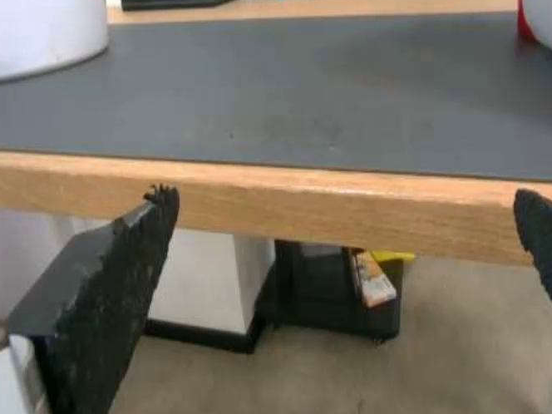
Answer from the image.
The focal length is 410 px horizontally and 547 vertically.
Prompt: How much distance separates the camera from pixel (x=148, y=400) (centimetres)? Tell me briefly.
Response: Looks like 115.0 cm.

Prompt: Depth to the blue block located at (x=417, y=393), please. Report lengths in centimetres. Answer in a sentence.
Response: This image doesn't seem to have a blue block in it.

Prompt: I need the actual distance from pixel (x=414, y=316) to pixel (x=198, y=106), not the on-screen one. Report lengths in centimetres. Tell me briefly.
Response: Roughly 108.0 cm.

